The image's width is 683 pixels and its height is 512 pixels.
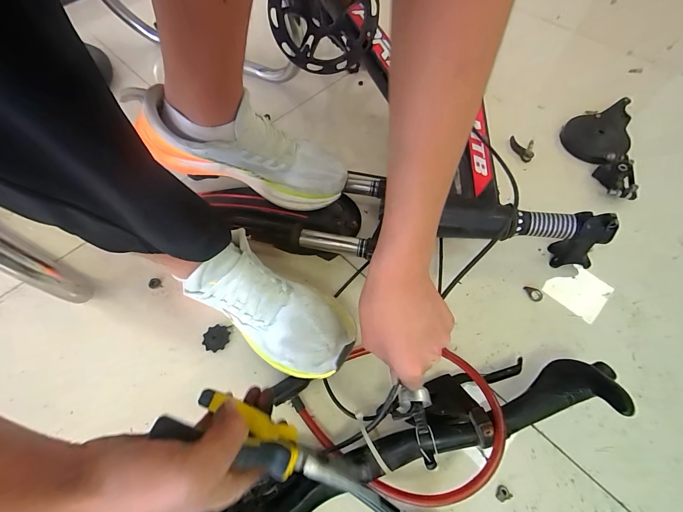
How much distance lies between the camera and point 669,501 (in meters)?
0.330

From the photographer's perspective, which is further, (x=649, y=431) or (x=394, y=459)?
(x=649, y=431)

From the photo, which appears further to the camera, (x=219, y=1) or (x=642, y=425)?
(x=642, y=425)

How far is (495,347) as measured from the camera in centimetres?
40.8

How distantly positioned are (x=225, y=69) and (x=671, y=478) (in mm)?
637

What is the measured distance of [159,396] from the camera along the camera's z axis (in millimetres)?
392

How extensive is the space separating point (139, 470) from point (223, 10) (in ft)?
1.084

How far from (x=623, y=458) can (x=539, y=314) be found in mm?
173

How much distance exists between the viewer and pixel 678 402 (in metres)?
0.376

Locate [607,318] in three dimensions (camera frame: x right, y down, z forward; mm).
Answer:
(359, 84, 420)

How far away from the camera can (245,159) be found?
37.8 cm

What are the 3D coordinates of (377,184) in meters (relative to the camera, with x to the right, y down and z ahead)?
(0.056, -0.109, 0.479)

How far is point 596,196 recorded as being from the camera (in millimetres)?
511

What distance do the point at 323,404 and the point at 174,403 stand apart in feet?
0.603

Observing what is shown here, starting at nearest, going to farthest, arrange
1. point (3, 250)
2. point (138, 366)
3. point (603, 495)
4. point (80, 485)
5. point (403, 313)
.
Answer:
point (80, 485) < point (403, 313) < point (3, 250) < point (603, 495) < point (138, 366)

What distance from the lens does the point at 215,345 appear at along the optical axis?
1.354 feet

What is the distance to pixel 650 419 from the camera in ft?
1.214

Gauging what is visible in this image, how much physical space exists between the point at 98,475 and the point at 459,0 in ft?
1.013

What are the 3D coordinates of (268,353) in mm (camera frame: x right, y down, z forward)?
(-82, 110, 351)

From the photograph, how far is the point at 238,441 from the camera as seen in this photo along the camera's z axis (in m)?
0.182

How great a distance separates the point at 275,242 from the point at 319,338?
16.9 cm

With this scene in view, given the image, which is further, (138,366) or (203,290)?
(138,366)

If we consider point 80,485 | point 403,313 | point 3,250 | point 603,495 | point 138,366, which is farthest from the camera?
point 138,366
